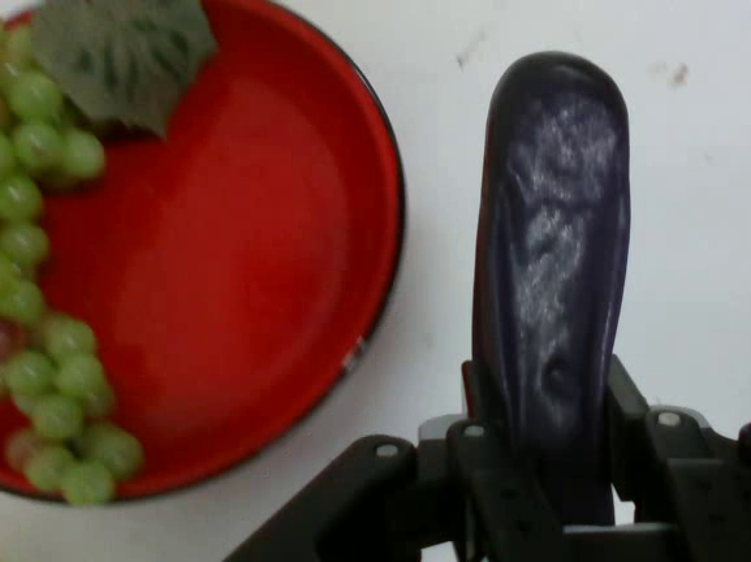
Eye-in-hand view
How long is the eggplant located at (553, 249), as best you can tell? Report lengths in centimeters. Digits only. 8.9
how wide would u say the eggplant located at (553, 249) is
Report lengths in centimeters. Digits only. 3.3
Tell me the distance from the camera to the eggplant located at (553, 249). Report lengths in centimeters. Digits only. 17.0
